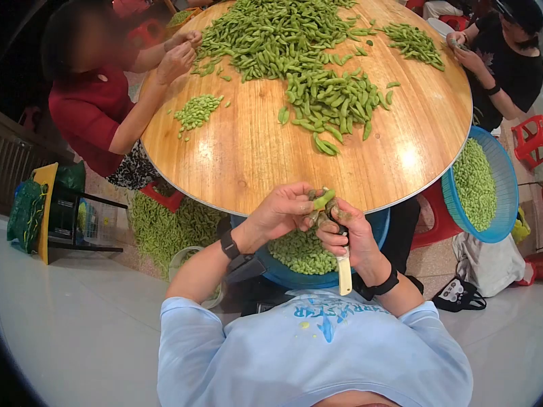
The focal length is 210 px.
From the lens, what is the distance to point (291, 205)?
0.313 metres

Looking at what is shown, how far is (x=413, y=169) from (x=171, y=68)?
2.055 feet

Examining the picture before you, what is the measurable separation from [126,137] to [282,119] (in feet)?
1.482

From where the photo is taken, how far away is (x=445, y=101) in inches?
14.02

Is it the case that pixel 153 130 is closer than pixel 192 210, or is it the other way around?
pixel 153 130

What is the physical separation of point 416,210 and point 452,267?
0.838 metres

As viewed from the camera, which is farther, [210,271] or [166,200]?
[166,200]

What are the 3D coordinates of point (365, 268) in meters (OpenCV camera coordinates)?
(0.155, 0.111, 0.313)

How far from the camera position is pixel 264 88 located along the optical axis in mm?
453

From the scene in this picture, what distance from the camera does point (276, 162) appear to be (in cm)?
41.1

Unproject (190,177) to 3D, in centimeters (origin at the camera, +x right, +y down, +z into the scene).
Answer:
(-18.5, -5.8, 44.5)

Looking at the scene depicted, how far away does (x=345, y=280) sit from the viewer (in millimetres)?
315

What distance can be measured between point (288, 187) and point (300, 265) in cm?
30.1

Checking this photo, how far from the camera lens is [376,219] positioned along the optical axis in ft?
1.607

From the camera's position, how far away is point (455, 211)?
0.446 m

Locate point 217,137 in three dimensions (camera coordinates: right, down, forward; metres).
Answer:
(-0.124, -0.148, 0.448)

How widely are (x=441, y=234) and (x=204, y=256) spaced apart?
0.835 metres

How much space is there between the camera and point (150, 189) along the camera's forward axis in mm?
1303

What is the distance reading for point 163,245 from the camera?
122.9 cm

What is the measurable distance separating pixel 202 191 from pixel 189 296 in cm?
21.8

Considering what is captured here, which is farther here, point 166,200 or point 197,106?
point 166,200

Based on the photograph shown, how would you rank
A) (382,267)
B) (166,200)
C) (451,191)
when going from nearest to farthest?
(382,267) → (451,191) → (166,200)

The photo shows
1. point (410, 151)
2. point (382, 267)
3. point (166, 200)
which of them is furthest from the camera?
point (166, 200)
